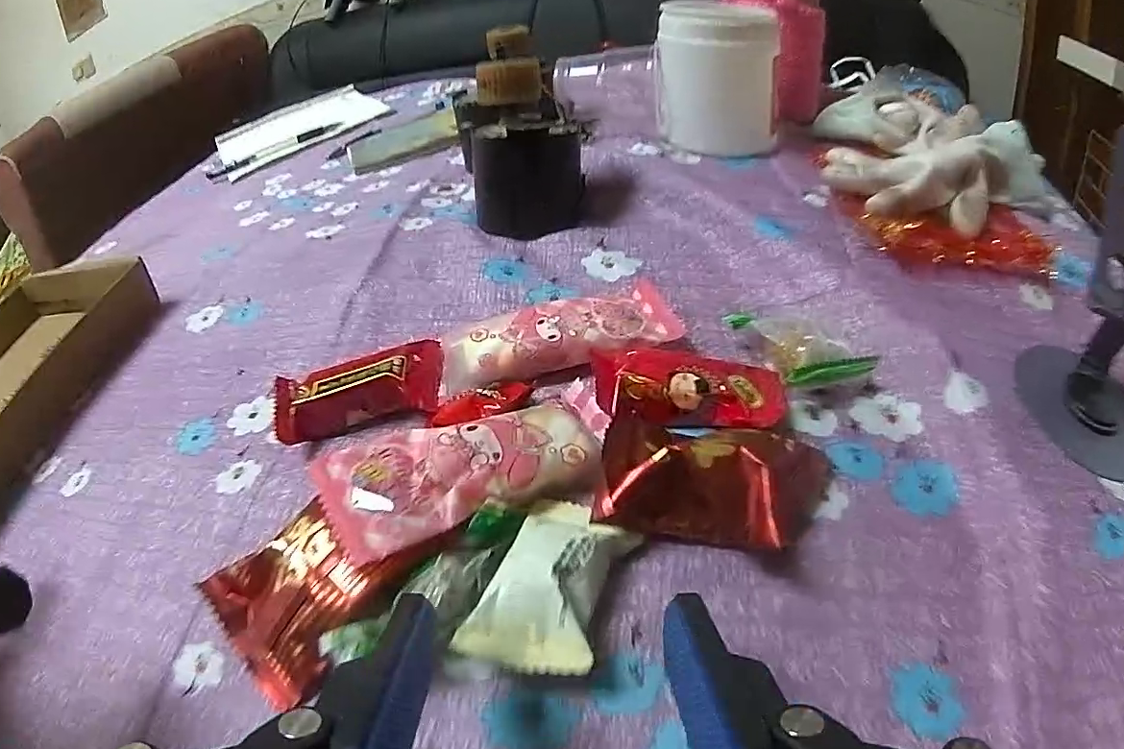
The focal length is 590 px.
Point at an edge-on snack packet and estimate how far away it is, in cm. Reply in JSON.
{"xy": [530, 342], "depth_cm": 21.2}
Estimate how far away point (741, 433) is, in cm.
15.7
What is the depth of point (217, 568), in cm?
17.6
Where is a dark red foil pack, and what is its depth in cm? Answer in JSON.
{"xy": [733, 489], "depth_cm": 14.9}
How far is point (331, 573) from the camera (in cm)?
14.9
